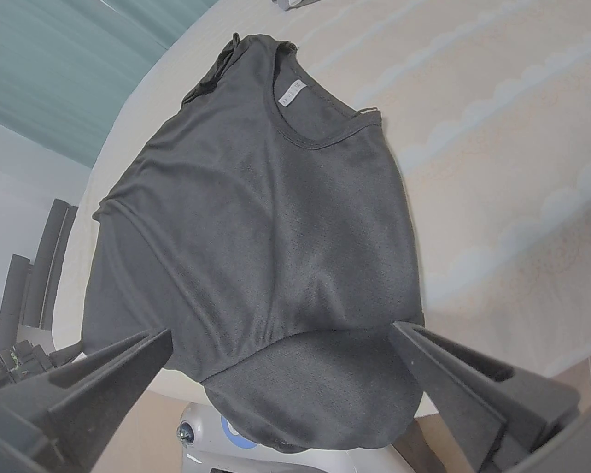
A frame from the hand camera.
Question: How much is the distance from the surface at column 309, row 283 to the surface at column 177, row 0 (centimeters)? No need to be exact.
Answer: That's roughly 172 cm.

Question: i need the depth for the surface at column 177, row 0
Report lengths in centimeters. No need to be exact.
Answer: Approximately 89 cm.

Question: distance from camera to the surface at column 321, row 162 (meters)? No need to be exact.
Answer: The surface at column 321, row 162 sits about 0.18 m away.

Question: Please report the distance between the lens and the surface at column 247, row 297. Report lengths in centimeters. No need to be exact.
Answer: I'd estimate 18 cm.

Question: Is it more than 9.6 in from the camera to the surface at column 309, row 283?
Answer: no

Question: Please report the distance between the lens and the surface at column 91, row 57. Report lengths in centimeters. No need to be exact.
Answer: That's 102 cm.

